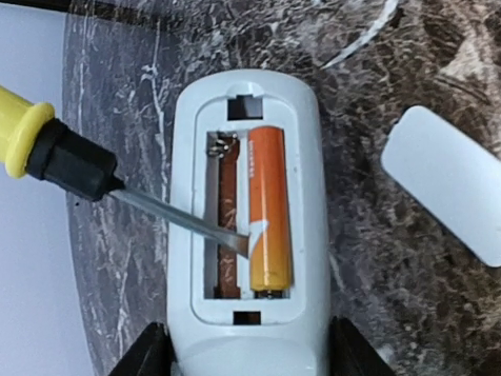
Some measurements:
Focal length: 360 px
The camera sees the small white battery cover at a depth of 0.091 meters.
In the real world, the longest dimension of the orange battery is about 0.044 meters.
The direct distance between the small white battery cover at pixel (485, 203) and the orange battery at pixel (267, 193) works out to 0.068 meters.
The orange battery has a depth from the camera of 0.089 meters.
